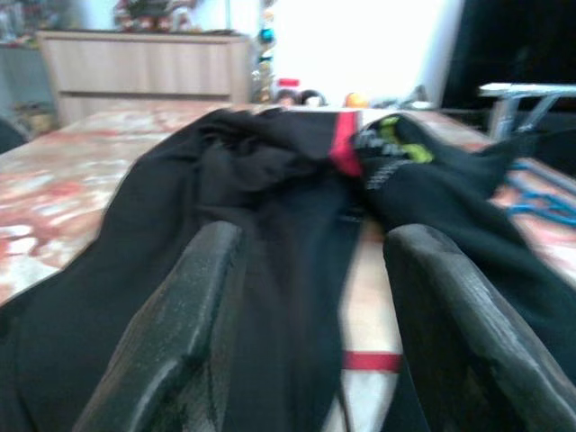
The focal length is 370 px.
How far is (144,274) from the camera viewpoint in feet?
0.835

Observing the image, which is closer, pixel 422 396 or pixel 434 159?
pixel 422 396

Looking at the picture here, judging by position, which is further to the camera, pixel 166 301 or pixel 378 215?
pixel 378 215

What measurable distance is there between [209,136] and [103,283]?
203mm

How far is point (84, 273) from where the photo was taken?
256mm

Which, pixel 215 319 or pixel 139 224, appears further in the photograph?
pixel 139 224

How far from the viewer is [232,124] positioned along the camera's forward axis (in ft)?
1.213

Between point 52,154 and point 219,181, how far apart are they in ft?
1.395

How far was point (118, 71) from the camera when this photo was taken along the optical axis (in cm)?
107.2

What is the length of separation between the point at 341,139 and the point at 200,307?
0.985 ft

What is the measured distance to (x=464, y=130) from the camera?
2.673 feet

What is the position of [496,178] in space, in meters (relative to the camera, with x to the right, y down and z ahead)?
(0.197, -0.037, 0.351)

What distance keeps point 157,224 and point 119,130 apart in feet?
1.707

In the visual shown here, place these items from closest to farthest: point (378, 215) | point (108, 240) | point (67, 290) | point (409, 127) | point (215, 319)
point (215, 319), point (67, 290), point (108, 240), point (378, 215), point (409, 127)

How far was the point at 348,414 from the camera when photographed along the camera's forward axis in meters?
0.211

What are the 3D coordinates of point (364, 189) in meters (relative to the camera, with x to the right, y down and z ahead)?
(0.069, -0.026, 0.347)

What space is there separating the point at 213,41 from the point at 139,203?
89.0 centimetres

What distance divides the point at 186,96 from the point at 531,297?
1.087m

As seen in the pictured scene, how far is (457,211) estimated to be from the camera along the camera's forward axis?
290mm

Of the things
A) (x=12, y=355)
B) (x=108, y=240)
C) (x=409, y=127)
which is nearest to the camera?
(x=12, y=355)

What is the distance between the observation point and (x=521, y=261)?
0.245 meters

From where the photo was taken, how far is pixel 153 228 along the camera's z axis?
0.290 metres

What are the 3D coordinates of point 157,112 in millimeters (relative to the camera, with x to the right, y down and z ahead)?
(-318, -247, 867)
